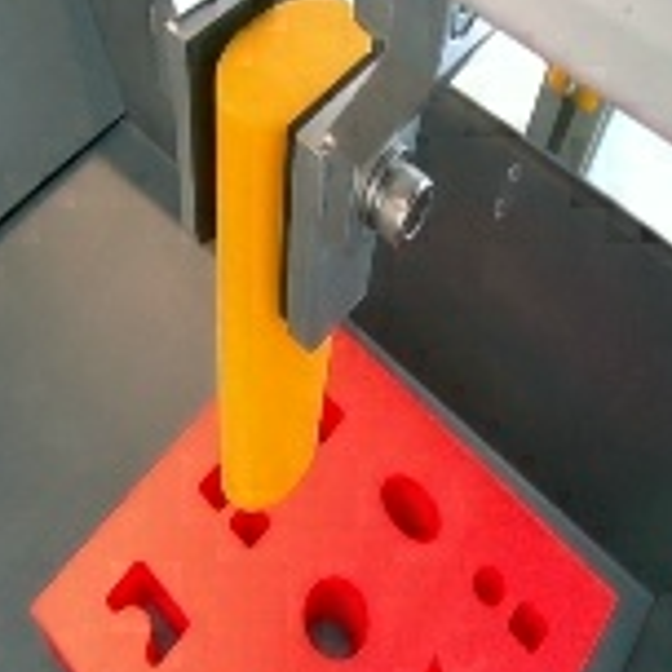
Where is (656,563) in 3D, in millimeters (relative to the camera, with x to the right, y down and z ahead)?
(197, 107, 452)

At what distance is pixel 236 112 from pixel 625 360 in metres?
0.355

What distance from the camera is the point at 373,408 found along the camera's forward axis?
0.436 meters

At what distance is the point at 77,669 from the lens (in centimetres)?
33.8

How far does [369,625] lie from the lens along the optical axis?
37.3 centimetres

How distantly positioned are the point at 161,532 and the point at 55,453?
11.5 centimetres

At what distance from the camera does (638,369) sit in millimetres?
420

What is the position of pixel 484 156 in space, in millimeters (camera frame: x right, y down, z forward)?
(87, -80, 432)

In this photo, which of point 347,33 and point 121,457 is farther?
point 121,457

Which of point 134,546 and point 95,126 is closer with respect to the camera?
point 134,546

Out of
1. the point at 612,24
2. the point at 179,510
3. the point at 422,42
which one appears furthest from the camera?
the point at 179,510

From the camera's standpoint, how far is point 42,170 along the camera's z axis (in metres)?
0.550

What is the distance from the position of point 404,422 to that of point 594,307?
0.119 meters

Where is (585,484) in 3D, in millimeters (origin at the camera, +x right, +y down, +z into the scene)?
(158, 72, 464)

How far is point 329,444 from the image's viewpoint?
0.420 metres

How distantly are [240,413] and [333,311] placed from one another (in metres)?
0.042

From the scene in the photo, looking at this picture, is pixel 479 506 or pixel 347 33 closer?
pixel 347 33

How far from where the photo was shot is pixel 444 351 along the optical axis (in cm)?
49.2

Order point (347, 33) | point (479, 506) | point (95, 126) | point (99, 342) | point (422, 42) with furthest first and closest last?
point (95, 126)
point (99, 342)
point (479, 506)
point (347, 33)
point (422, 42)

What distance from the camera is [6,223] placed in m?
0.530

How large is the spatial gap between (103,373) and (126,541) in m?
0.133

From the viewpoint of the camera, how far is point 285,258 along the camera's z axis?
0.468ft

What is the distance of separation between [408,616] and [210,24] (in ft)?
0.988
